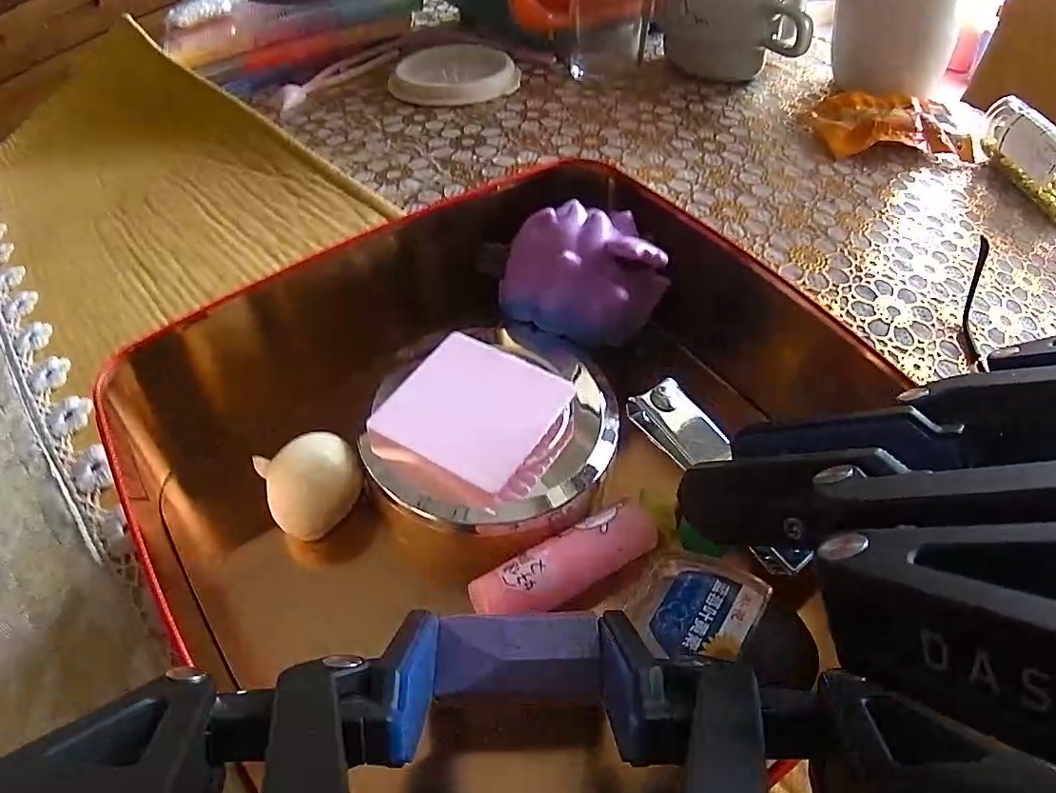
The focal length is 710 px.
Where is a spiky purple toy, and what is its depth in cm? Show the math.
Location: (583, 271)
Edges: (510, 247), (663, 298)
Apparent size = √((663 − 510)² + (298 − 247)²) = 161 px
Real size ≈ 5.0 cm
Distance = focal length × real size ÷ apparent size = 710 × 5.0 ÷ 161 = 22.0 cm
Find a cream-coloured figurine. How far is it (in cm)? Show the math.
Location: (312, 483)
Edges: (292, 439), (334, 528)
Apparent size = √((334 − 292)² + (528 − 439)²) = 98 px
Real size ≈ 2.8 cm
Distance = focal length × real size ÷ apparent size = 710 × 2.8 ÷ 98 = 20.3 cm
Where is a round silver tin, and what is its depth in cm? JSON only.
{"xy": [591, 443], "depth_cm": 19.5}
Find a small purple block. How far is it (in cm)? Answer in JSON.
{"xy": [519, 666], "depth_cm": 14.4}
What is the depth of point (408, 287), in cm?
22.9
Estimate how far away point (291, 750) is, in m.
0.08
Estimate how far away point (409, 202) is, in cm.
33.0
